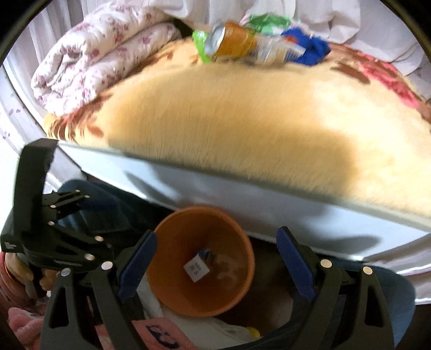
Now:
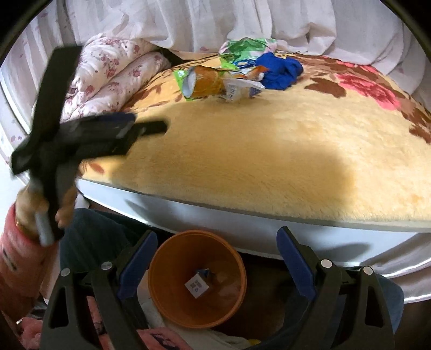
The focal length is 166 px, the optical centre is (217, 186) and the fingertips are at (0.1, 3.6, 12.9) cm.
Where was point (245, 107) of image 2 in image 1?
[273, 74]
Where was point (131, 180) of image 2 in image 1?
[135, 143]
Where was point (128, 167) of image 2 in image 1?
[132, 128]
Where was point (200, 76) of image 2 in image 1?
[229, 33]
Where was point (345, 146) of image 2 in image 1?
[369, 131]
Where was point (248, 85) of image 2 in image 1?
[285, 47]
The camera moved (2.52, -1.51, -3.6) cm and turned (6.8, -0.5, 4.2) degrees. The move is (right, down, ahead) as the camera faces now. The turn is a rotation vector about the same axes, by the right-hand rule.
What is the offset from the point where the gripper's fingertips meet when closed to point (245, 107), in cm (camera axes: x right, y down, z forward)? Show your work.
Same point in image 1: (273, 74)
Lens distortion: too large to triangulate
Depth by eye: about 20.8 cm
Right of the camera: about 3.9 cm
Down from the camera: about -10.9 cm
Offset = (right, down, depth) - fingertips = (3.9, -10.9, 20.8) - (0.1, 3.6, 12.9) = (3.8, -14.5, 7.9) cm
Would closing now pinch that exact spot? no
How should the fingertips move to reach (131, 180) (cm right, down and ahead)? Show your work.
Same point in image 1: (135, 143)
Lens distortion: too large to triangulate
Depth by eye: about 22.8 cm
Right of the camera: about -13.0 cm
Down from the camera: about -1.0 cm
Offset = (right, down, depth) - fingertips = (-13.0, -1.0, 22.8) - (0.1, 3.6, 12.9) = (-13.1, -4.6, 9.9) cm
Would closing now pinch that exact spot? no
